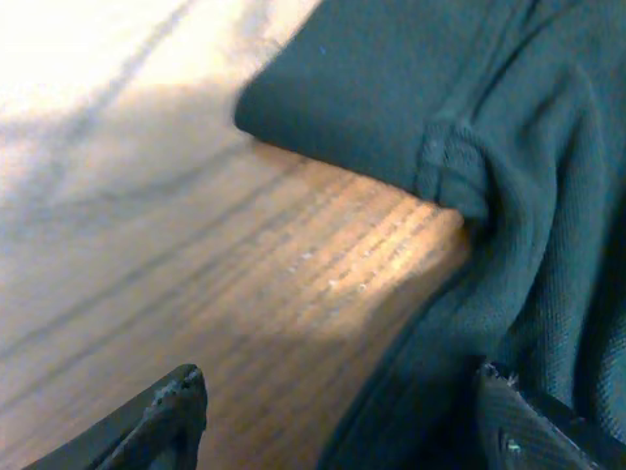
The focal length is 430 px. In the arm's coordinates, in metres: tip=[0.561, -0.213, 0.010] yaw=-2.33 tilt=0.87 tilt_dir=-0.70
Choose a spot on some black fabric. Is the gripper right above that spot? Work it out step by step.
Black fabric: at (554, 115)
Where the gripper would land: (342, 389)
Offset right in the image ≈ 0.063 m
Offset up in the image ≈ 0.075 m
Image right, in the arm's axes = (cos(yaw), sin(yaw)) = (cos(-2.33), sin(-2.33)) = (-0.688, -0.725)
Image up, in the arm's axes = (-sin(yaw), cos(yaw)) = (0.725, -0.688)
Move = offset right * image right + offset up * image up = 0.063 * (-0.688, -0.725) + 0.075 * (0.725, -0.688) = (0.011, -0.097) m
Target = tip + move = (0.561, -0.213) + (0.011, -0.097) = (0.572, -0.310) m
Distance to move = sqrt(0.011^2 + (-0.097)^2) = 0.098 m
Lined up (within 0.02 m)? 0.098 >= 0.02, so no
